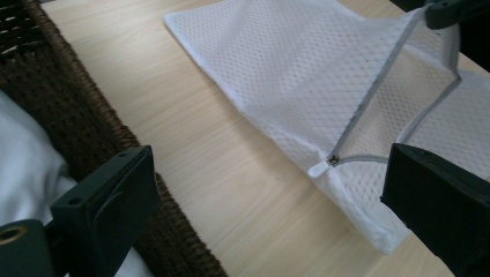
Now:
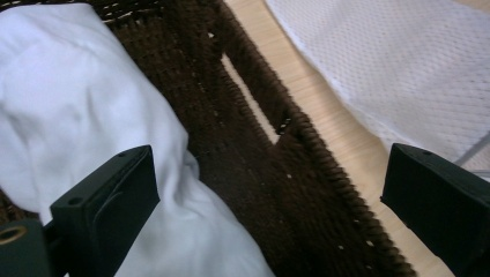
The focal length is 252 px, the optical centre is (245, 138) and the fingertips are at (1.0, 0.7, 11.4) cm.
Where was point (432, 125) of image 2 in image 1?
[309, 121]
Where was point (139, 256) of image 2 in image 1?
out of view
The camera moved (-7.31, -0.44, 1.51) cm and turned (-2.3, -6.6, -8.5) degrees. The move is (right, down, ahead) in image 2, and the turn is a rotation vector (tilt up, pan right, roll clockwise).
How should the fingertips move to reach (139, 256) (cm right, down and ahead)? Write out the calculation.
Match in image 1: out of view, so can't triangulate
Estimated depth ≈ 12.4 cm
Right of the camera = (x − centre x) × depth ÷ focal length = (139 − 245) × 12.4 ÷ 252 = -5.2 cm
Down from the camera = (y − centre y) × depth ÷ focal length = (256 − 138) × 12.4 ÷ 252 = 5.8 cm
From the fingertips = (right, down, depth) − fingertips = (-5.2, 5.8, 12.4) − (1.0, 0.7, 11.4) = (-6.2, 5.1, 1.0) cm
If I closed now, would that point be between the fingertips? no
